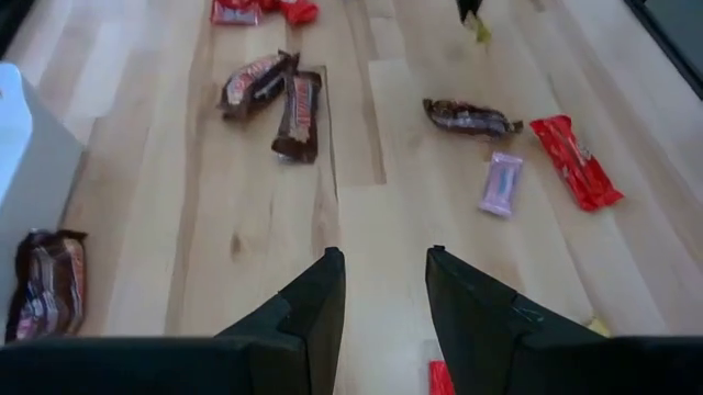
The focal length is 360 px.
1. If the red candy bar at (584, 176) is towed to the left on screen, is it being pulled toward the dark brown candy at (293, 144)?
Yes.
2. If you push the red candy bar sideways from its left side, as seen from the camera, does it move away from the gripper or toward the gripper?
Away from the gripper.
